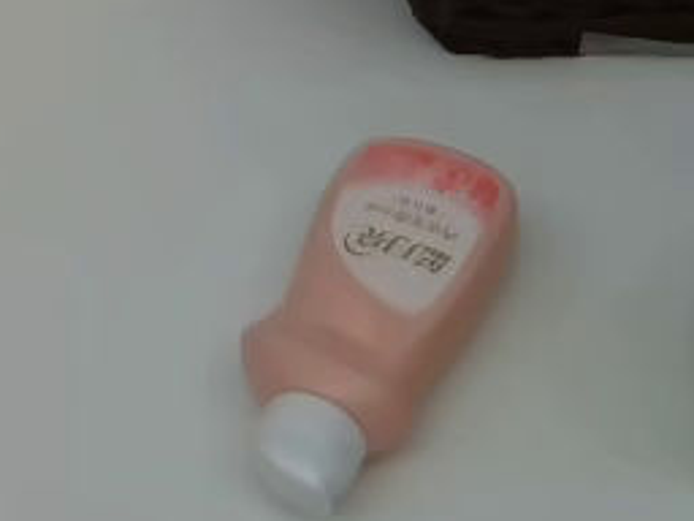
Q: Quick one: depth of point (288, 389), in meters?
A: 0.415
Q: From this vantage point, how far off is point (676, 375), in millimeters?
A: 452
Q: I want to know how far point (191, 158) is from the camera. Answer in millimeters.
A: 505
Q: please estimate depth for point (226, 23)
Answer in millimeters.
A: 544
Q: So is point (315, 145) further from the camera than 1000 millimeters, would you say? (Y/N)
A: N
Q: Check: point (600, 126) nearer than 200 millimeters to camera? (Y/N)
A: N
